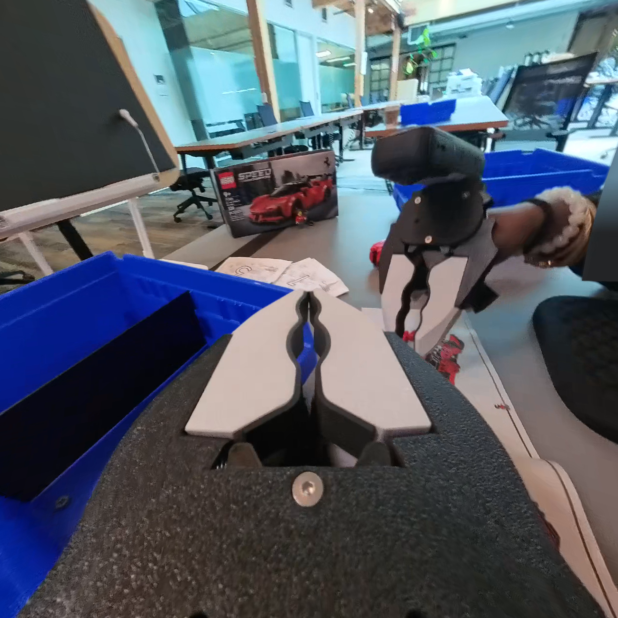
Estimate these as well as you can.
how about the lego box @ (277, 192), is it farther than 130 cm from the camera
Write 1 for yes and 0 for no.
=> 0
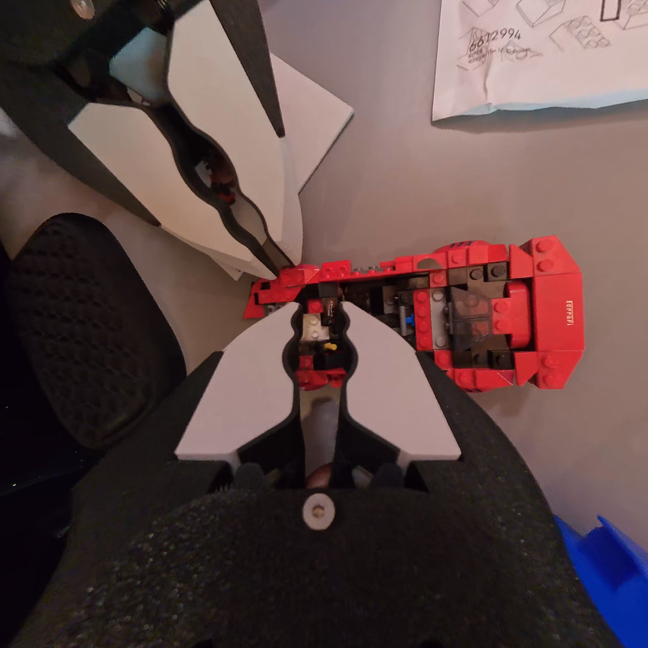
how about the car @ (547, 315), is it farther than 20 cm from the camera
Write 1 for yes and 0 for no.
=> 0
